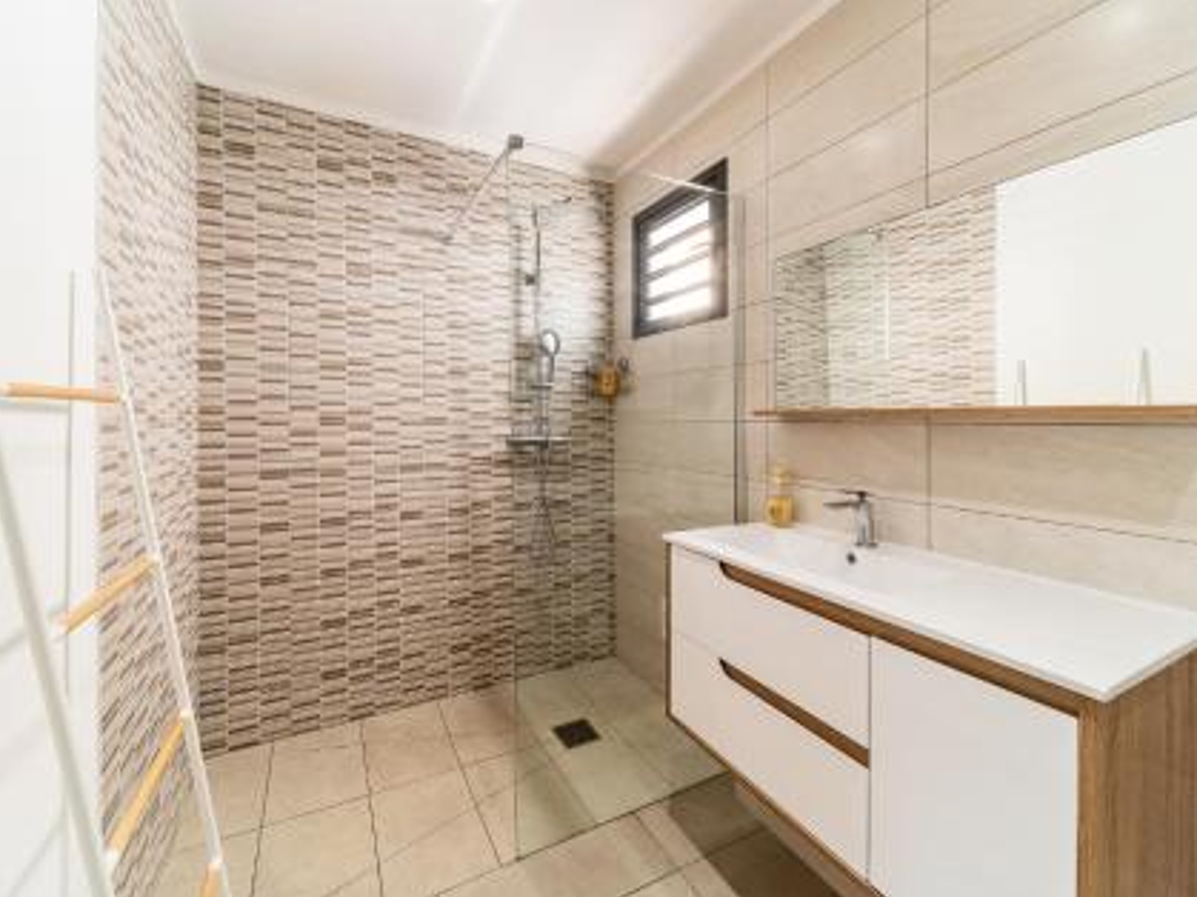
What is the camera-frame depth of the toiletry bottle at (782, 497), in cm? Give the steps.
Edges: (781, 467), (780, 527)
Physical size across the view ~ 20.9 cm
Size in pixels = sqrt((781 - 780)**2 + (527 - 467)**2) = 60 px
Focal length ~ 520 px
Distance from the camera = focal length * physical size / size in pixels = 520 * 20.9 / 60 = 181.1 cm
